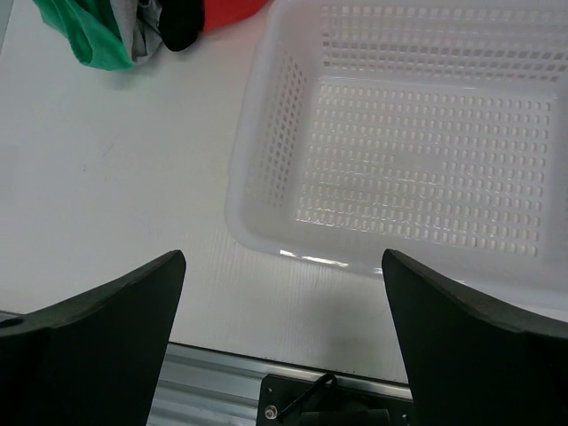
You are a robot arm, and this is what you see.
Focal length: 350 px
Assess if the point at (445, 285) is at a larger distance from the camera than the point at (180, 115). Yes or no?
No
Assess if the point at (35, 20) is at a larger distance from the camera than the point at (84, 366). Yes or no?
Yes
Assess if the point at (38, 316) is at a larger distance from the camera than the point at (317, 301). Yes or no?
No
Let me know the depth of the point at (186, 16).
16.8 in
